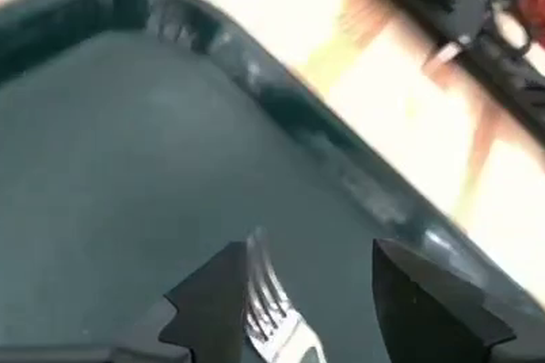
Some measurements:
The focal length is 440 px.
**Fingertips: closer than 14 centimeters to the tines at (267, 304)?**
yes

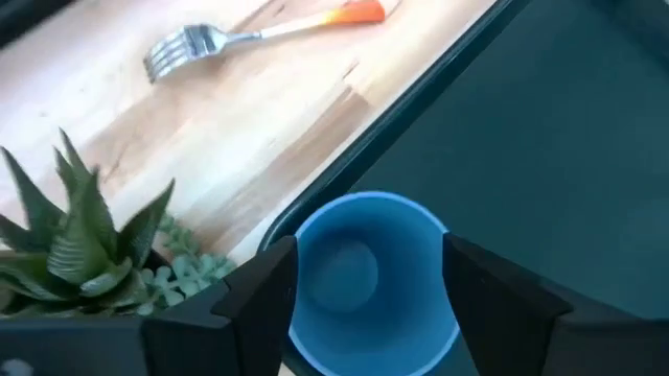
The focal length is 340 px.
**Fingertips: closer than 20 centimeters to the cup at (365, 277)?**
yes

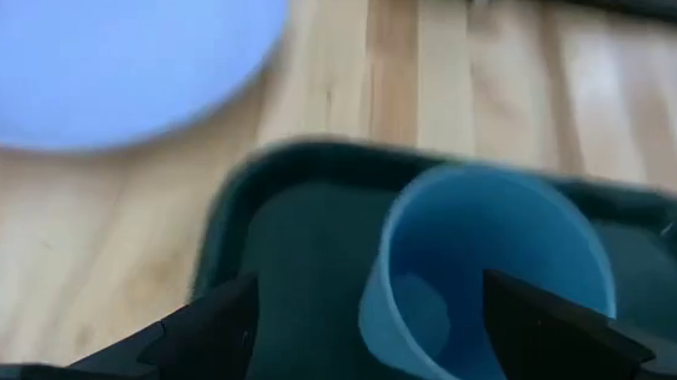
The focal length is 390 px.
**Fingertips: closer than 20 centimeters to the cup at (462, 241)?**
yes

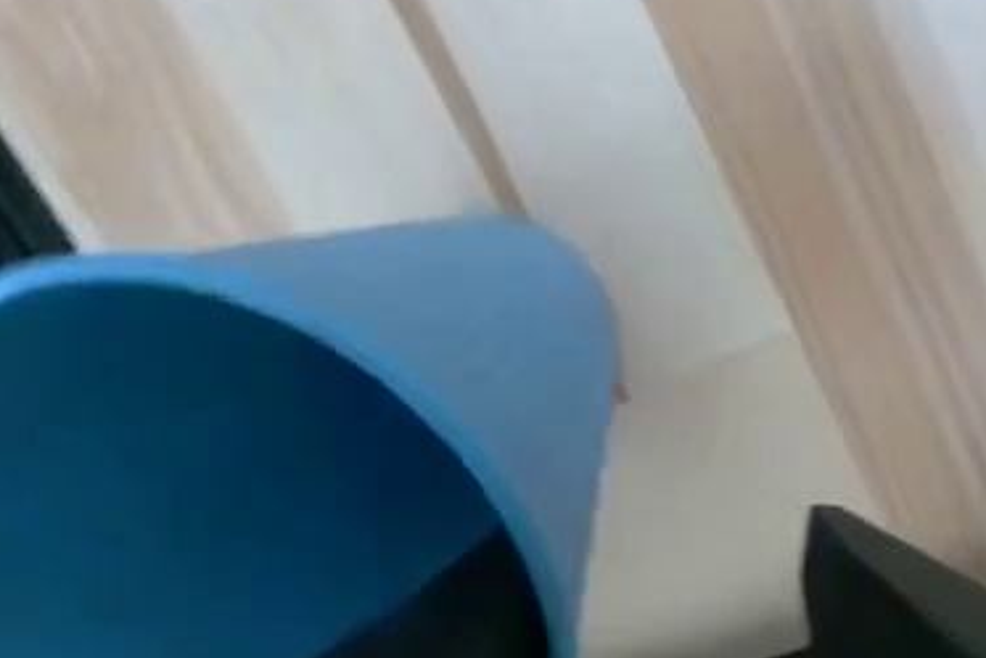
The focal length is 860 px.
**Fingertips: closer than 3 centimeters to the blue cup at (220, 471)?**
no

